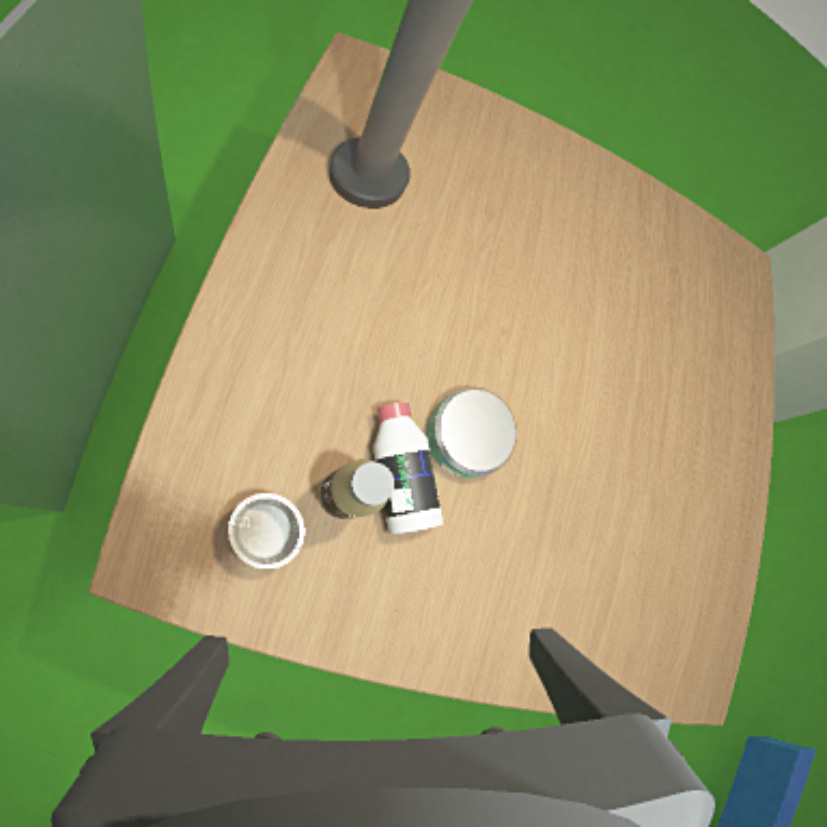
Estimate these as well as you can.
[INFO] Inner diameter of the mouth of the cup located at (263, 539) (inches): 2.1
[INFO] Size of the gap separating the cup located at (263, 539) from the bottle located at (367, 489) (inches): 1.0
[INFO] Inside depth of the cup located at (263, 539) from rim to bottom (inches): 1.5
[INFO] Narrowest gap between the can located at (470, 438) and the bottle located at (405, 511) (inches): 0.3
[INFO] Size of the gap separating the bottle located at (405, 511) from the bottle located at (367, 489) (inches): 0.4
